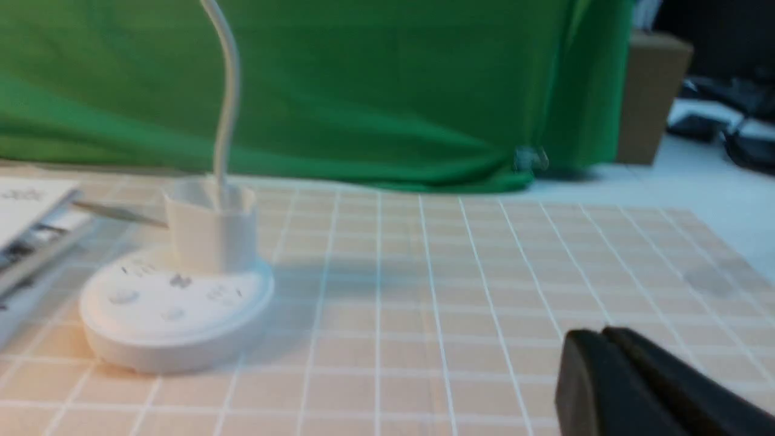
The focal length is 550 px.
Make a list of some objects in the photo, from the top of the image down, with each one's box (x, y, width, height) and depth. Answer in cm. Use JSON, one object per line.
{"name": "white desk lamp", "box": [80, 0, 194, 373], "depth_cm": 38.9}
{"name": "green cloth", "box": [0, 0, 631, 192], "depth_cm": 63.2}
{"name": "brown cardboard box", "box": [616, 30, 77, 135], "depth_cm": 74.2}

